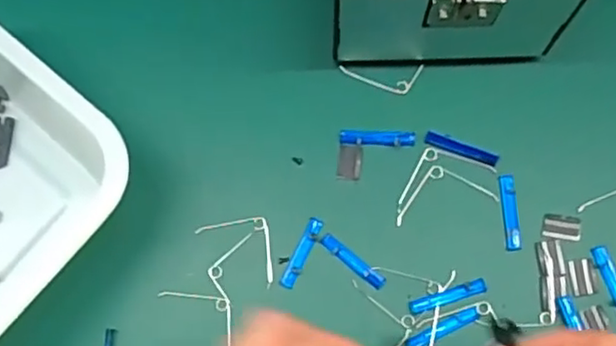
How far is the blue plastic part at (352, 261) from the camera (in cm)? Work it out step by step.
Endpoints: (321, 236), (383, 286)
True size ≈ 4.7 cm
Size in the image = √((383 − 321)² + (286 − 236)²) = 80 px
Focal length ≈ 640 px
Distance = focal length × true size / size in the image = 640 × 4.7 / 80 = 37.6 cm
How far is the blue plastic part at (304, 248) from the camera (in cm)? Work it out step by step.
Endpoints: (317, 218), (284, 287)
True size ≈ 4.5 cm
Size in the image = √((317 − 284)² + (287 − 218)²) = 76 px
Distance = focal length × true size / size in the image = 640 × 4.5 / 76 = 37.9 cm
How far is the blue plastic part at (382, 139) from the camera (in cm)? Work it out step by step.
Endpoints: (339, 137), (416, 139)
True size ≈ 4.6 cm
Size in the image = √((416 − 339)² + (139 − 137)²) = 77 px
Distance = focal length × true size / size in the image = 640 × 4.6 / 77 = 38.2 cm
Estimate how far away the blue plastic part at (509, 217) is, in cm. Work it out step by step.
Endpoints: (505, 174), (514, 251)
True size ≈ 4.5 cm
Size in the image = √((514 − 505)² + (251 − 174)²) = 78 px
Distance = focal length × true size / size in the image = 640 × 4.5 / 78 = 36.9 cm
